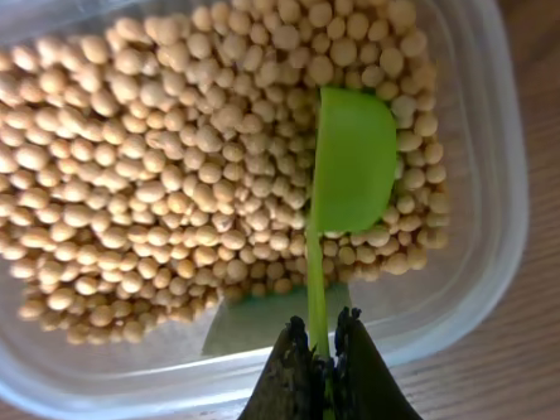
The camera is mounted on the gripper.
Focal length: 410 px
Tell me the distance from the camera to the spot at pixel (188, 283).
137 millimetres.
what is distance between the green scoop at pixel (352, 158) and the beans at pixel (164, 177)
56 millimetres.
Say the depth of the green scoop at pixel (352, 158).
115 millimetres.
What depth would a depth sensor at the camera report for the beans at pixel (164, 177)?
126 millimetres.
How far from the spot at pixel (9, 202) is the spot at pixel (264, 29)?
87 millimetres.
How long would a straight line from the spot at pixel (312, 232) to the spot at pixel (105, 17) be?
80 millimetres.
